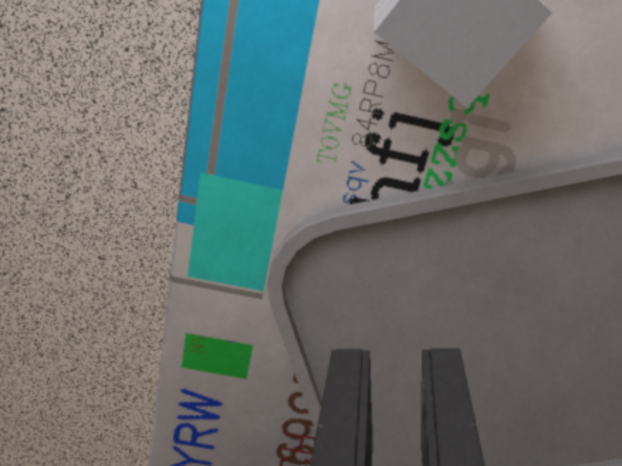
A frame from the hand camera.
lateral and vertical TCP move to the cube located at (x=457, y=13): right 1.0 in and up 1.5 in
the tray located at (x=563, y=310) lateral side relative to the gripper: right
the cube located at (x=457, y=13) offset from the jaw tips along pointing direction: 6.7 in
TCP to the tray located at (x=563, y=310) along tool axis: 8.6 in
